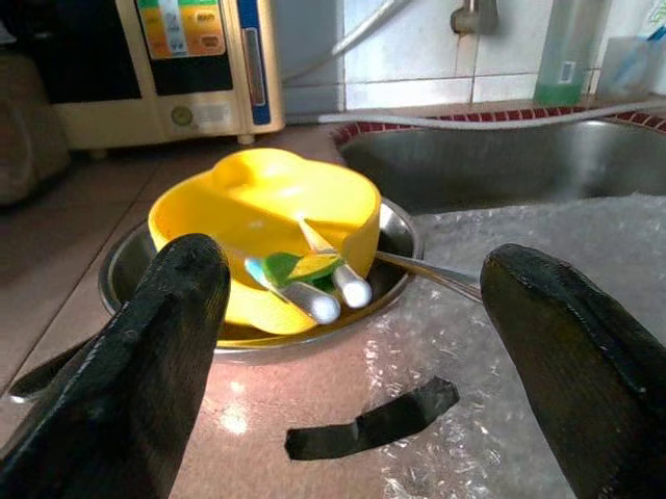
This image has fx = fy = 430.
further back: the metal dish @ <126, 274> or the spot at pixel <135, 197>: the spot at pixel <135, 197>
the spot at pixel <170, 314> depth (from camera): 70 millimeters
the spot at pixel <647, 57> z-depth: 545 millimeters
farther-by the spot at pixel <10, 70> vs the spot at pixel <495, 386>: 168 millimeters
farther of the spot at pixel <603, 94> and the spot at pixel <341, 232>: the spot at pixel <603, 94>
